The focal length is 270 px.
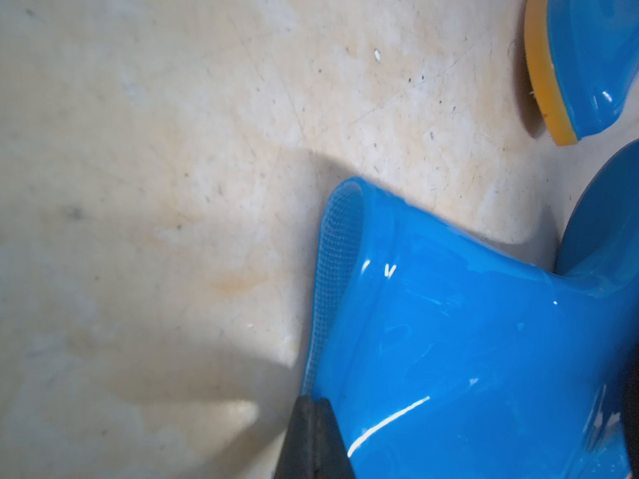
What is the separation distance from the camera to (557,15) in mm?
174

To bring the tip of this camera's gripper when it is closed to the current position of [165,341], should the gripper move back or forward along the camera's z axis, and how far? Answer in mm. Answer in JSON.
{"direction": "back", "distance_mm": 24}

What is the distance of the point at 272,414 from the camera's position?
0.088 meters

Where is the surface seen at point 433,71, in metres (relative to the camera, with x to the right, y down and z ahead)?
(0.055, -0.077, 0.138)

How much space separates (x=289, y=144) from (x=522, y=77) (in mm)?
197

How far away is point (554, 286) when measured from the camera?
0.160m

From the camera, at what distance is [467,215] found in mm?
159

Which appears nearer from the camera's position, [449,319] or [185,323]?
[185,323]

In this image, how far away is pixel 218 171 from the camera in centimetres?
7.8

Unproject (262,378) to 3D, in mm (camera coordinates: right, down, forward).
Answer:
(-19, 43, 86)

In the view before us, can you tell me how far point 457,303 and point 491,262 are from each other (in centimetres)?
2.9

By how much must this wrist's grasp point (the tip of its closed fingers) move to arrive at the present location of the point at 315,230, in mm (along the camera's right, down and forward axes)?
(5, -56, 5)

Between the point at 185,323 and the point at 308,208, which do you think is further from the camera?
the point at 308,208

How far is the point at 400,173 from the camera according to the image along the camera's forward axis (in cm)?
12.5

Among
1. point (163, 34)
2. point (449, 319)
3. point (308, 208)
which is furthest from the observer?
point (449, 319)

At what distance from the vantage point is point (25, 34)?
0.176 feet

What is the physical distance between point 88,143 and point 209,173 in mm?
28

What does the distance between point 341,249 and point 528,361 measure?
0.457 feet

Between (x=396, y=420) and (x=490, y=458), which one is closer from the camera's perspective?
(x=396, y=420)

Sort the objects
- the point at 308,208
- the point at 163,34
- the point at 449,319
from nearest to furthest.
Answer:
the point at 163,34, the point at 308,208, the point at 449,319

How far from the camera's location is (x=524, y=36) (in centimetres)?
18.5

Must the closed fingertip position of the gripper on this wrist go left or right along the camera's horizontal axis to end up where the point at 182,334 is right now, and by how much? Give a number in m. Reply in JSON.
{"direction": "left", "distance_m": 0.032}

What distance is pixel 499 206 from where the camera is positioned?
0.181 m

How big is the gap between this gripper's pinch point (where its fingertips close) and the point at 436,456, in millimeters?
74

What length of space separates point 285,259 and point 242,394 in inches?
1.67

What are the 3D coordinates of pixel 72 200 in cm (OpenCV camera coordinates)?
(-5.7, -0.8, 5.8)

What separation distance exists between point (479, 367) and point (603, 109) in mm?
159
